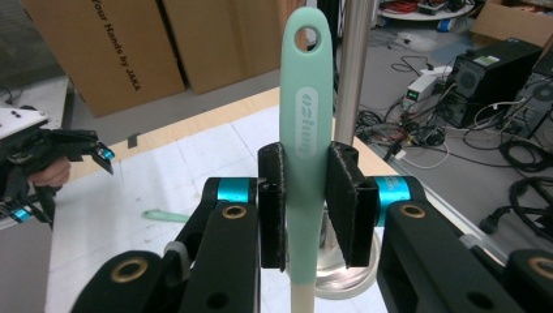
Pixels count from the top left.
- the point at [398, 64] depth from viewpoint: 207 cm.
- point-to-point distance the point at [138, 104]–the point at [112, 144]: 40 cm.
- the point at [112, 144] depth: 165 cm.
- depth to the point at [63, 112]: 180 cm.
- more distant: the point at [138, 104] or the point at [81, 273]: The point at [138, 104].
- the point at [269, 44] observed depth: 200 cm.
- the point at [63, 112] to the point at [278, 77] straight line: 143 cm.
